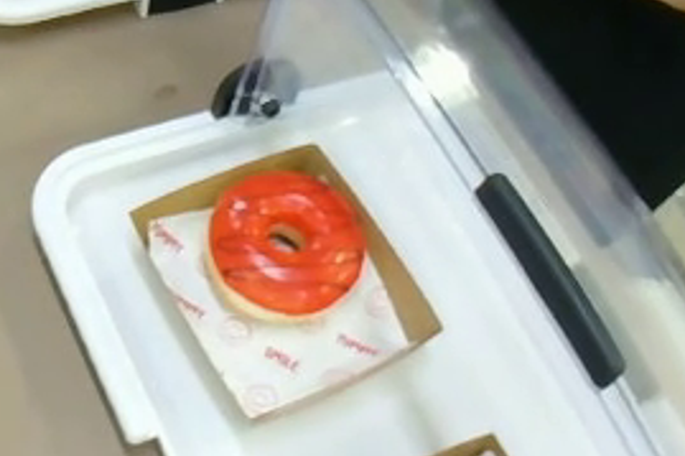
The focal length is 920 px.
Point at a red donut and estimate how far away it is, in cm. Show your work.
Location: (283, 233)
Opposite edges: (210, 244), (362, 244)
Size in the image = 362 - 210 = 152 px
Real size ≈ 8.7 cm
Distance from the camera = focal length · real size / size in the image = 920 · 8.7 / 152 = 52.7 cm
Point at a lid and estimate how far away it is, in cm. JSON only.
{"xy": [367, 8], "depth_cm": 40.9}
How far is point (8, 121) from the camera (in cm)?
57.0
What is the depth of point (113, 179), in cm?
53.6
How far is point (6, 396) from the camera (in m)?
0.488
